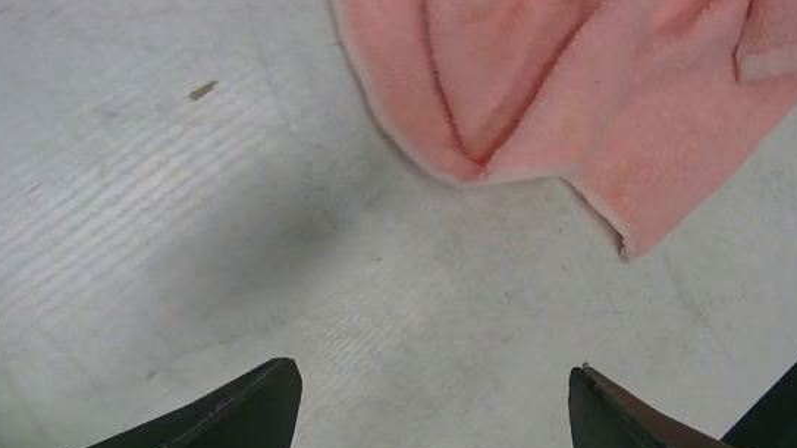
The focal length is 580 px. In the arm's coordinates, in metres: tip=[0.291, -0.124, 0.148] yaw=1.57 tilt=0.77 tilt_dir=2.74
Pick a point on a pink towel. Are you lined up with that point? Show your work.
Pink towel: at (627, 75)
Where the gripper would land if lowered straight down: (343, 296)
Gap right in the picture: about 0.141 m
Gap up in the picture: about 0.107 m
Picture right, in the arm's axes = (cos(yaw), sin(yaw)) = (cos(1.57), sin(1.57)) = (0.001, 1.000)
Picture up, in the arm's axes = (-sin(yaw), cos(yaw)) = (-1.000, 0.001)
Move = gap right * picture right + gap up * picture up = 0.141 * (0.001, 1.000) + 0.107 * (-1.000, 0.001) = (-0.107, 0.141) m
Target = tip + move = (0.291, -0.124) + (-0.107, 0.141) = (0.184, 0.017) m
Length of the move = sqrt((-0.107)^2 + 0.141^2) = 0.177 m
Lined up (within 0.02 m)? 0.177 >= 0.02, so no
